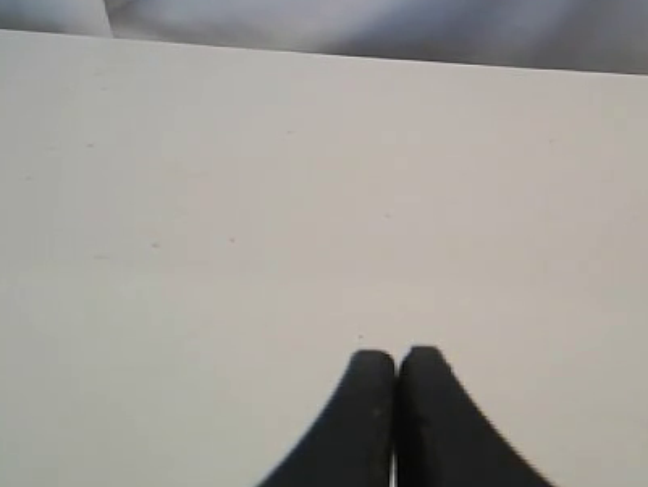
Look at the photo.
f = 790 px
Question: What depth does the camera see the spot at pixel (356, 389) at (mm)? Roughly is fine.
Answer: It's about 101 mm away.

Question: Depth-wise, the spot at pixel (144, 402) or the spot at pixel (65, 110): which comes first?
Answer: That would be the spot at pixel (144, 402).

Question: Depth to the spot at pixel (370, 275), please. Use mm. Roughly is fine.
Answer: 428 mm, roughly.

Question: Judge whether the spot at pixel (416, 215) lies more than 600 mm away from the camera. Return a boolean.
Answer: False

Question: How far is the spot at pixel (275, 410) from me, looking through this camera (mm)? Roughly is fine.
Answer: I'd say 354 mm.

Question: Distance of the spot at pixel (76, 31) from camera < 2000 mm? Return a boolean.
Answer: True

